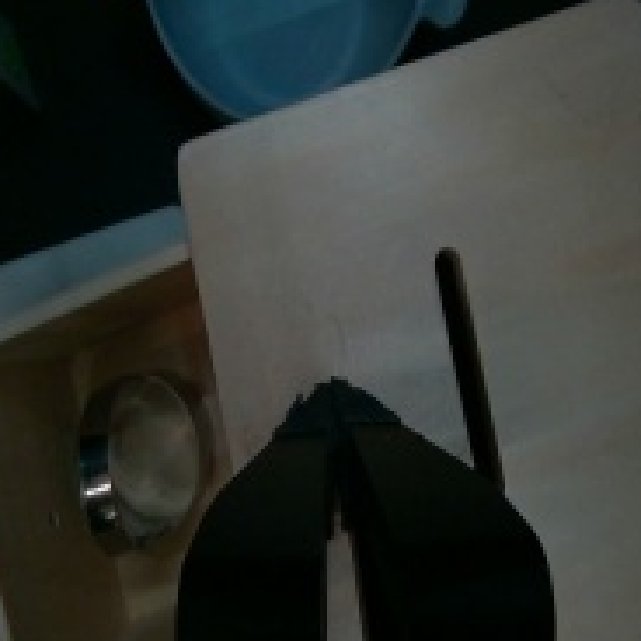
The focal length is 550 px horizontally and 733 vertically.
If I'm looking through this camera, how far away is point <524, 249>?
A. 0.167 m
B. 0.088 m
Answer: A
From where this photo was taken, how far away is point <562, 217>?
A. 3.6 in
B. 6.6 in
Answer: B
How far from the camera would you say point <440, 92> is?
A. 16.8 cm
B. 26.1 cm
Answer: A
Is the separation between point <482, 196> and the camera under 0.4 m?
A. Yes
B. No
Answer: A
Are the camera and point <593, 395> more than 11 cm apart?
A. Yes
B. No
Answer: A
